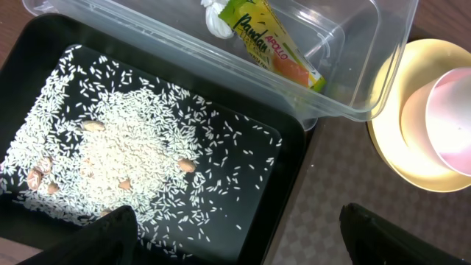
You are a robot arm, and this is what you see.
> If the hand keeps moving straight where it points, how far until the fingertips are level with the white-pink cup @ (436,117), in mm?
194 mm.
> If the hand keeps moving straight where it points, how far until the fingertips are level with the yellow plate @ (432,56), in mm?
249 mm.
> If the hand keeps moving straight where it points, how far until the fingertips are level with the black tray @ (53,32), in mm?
168 mm.
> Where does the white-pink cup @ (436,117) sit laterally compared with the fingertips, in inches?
Right by 9 in.
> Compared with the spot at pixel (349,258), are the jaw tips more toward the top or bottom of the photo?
Top.
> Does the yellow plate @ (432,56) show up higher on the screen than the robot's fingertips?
Yes.
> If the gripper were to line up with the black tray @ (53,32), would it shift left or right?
Left.
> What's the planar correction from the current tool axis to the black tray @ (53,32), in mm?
Left by 171 mm; up by 59 mm.
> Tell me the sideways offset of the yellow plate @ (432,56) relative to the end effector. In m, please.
Right by 0.25 m.
